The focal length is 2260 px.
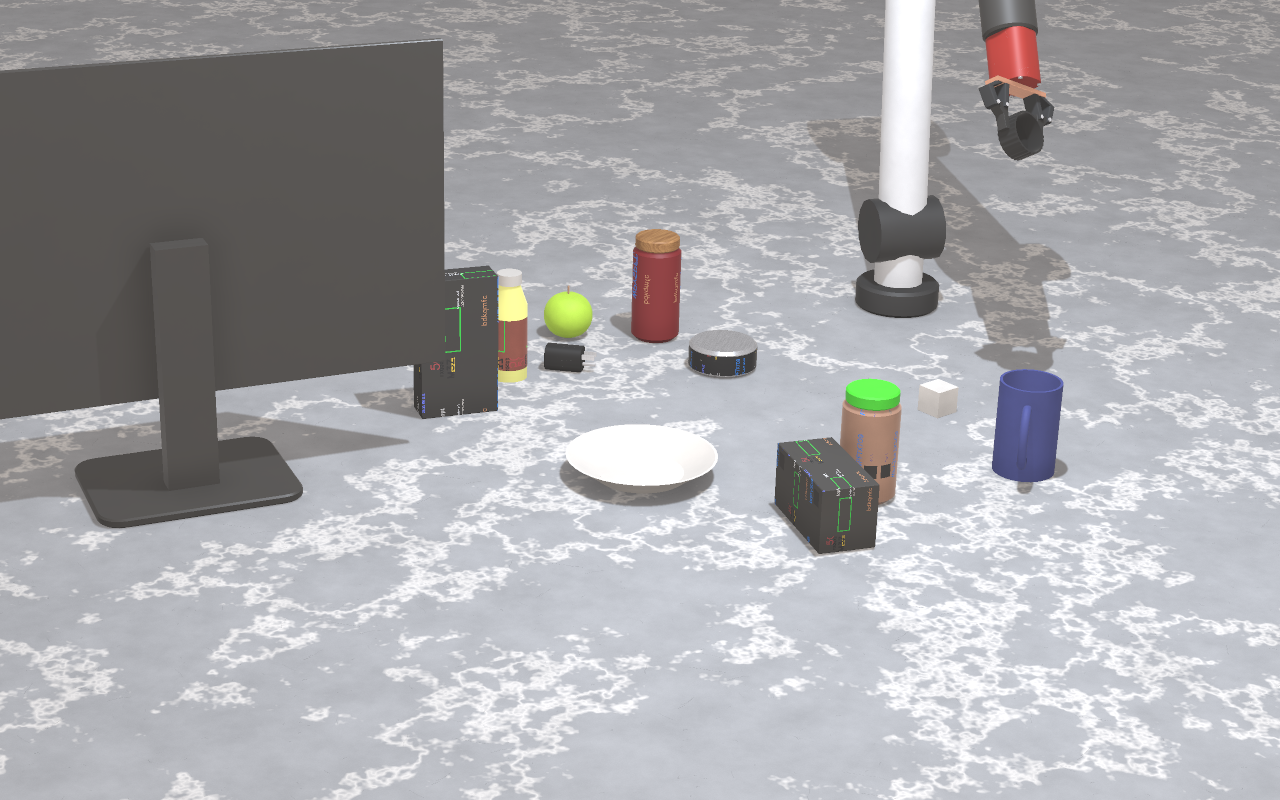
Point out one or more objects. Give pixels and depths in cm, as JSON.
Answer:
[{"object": "jar", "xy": [873, 430], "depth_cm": 240.7}, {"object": "monitor", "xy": [215, 248], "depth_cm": 236.3}]

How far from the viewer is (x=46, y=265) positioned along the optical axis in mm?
2296

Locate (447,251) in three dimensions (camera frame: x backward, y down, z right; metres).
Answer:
(-3.203, -0.210, -0.273)

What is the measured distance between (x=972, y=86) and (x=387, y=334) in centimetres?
195.9

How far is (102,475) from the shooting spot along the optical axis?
2445 millimetres

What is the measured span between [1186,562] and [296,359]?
966 mm

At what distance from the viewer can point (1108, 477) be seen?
2.534m

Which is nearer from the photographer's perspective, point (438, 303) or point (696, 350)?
point (438, 303)

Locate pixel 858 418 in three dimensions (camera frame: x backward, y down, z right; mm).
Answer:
(-2407, 20, 233)

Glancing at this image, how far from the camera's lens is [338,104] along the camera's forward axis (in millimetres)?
2362

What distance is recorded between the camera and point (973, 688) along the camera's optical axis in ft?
6.836

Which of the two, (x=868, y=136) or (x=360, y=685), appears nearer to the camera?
(x=360, y=685)

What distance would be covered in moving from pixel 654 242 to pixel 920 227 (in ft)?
1.231

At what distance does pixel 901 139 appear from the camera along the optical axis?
9.635ft

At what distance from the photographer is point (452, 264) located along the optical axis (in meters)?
3.151

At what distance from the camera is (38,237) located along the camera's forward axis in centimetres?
228.3

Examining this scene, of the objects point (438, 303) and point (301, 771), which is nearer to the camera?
point (301, 771)

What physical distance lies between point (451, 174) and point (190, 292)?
1.245 metres
